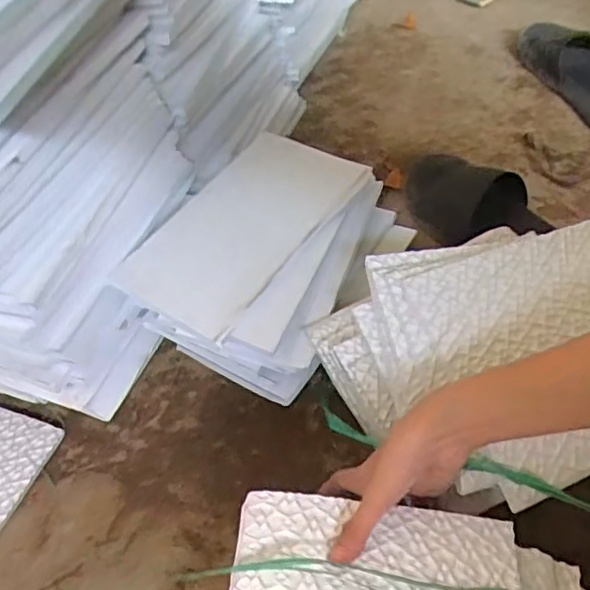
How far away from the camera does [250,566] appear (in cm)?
39.2

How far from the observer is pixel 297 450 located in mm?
584

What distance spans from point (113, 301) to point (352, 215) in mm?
274

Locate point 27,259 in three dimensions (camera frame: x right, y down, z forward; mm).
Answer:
(-214, -28, 492)

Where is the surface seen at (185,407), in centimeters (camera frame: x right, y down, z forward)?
(-11.2, 11.6, 63.1)

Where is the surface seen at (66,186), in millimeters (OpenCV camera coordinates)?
(-196, -93, 528)

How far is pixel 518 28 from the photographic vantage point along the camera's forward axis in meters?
1.09

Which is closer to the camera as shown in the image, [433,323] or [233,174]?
[433,323]

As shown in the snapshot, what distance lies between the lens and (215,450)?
0.60 meters

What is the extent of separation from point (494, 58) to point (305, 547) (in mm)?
877

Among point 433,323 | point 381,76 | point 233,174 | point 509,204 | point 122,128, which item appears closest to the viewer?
point 433,323

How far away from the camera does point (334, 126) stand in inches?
34.48

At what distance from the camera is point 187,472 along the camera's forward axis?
0.59m

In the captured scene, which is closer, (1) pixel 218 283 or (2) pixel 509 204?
(1) pixel 218 283

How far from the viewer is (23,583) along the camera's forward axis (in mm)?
530

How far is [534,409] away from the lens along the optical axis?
369 mm

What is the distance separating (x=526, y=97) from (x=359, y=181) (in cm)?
42.9

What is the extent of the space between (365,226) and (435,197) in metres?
0.12

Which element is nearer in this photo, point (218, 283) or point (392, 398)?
point (392, 398)

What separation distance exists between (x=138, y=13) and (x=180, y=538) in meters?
0.49

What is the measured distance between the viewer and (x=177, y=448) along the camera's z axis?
604 millimetres

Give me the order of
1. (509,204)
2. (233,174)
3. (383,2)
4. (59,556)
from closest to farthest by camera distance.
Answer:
1. (59,556)
2. (233,174)
3. (509,204)
4. (383,2)

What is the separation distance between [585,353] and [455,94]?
0.69 metres
